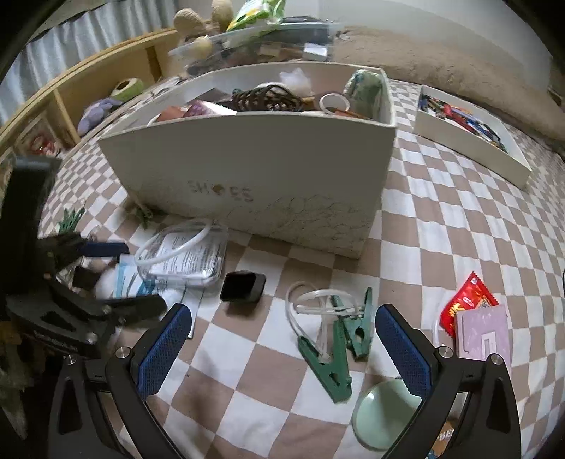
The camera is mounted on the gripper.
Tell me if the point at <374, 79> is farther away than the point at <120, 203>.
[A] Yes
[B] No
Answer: [B]
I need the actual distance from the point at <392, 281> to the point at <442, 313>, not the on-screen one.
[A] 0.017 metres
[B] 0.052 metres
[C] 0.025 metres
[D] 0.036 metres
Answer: [B]
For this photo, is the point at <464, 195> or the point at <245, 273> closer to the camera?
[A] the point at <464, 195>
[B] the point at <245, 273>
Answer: [B]
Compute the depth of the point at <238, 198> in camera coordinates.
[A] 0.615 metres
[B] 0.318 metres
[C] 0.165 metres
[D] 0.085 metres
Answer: [C]
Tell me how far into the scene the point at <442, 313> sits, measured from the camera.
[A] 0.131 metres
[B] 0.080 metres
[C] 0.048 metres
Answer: [A]
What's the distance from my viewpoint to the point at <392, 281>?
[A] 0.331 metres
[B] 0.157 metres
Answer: [B]
